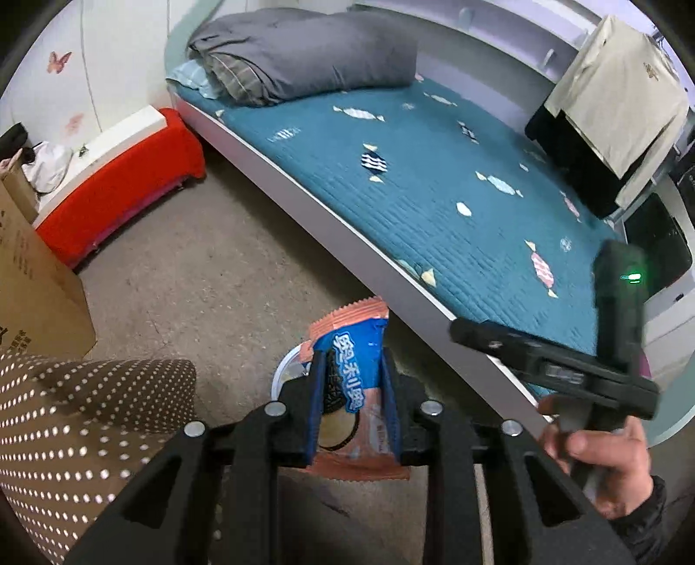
> I want to know how far the point at column 485, row 199 is from the camera. (Unit: cm) Digits only.
62.1
> Estimate the distance from the camera to the point at column 371, row 311. (Unit: cm) Digits only.
12.8
> Guess how far the point at column 249, row 84 is from the lens. (Unit: cm) Digits only.
57.2
> Can you tell how far the point at column 378, row 408 is from the camera? (Unit: cm) Digits only.
9.7
> Work out which of the point at column 378, row 284 and the point at column 162, row 216 is closer to the camera.
point at column 378, row 284
